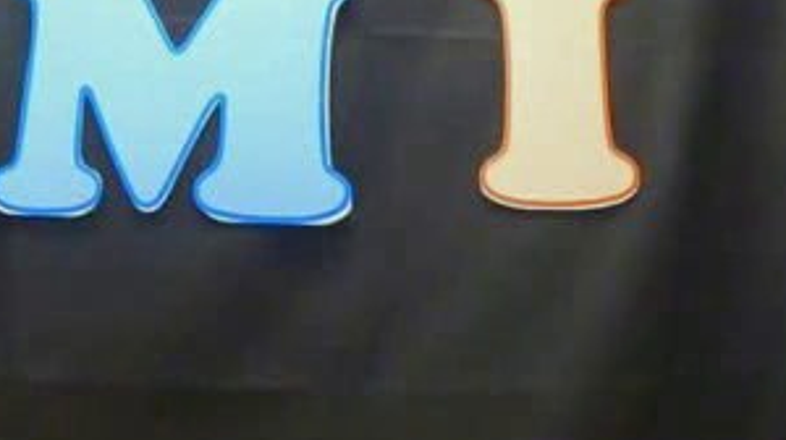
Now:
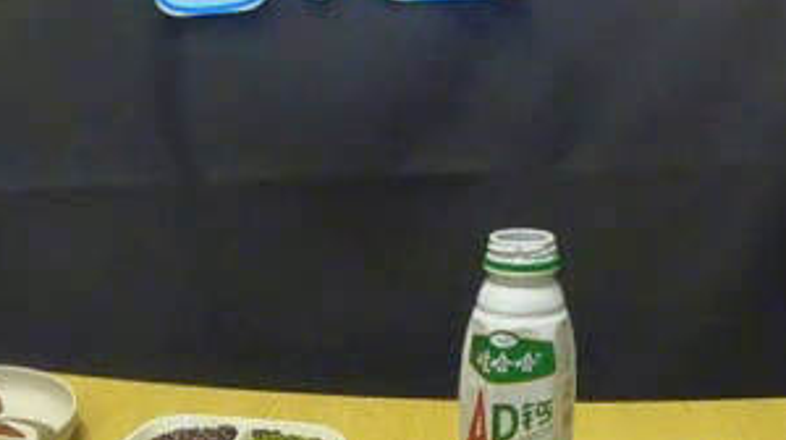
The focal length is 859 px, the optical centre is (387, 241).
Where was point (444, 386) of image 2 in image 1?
out of view
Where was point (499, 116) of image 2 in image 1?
[310, 337]
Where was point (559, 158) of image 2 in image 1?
[365, 380]
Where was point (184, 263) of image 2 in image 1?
out of view
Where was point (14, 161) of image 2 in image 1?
out of view
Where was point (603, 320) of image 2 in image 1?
out of view
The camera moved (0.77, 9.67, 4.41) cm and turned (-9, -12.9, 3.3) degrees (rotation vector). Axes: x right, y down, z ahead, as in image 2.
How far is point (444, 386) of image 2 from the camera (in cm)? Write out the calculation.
Same point in image 1: out of view, so can't triangulate
Depth ≈ 79.4 cm
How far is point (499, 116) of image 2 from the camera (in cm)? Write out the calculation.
Same point in image 1: (310, 337)
Lens distortion: too large to triangulate
Depth ≈ 74.8 cm
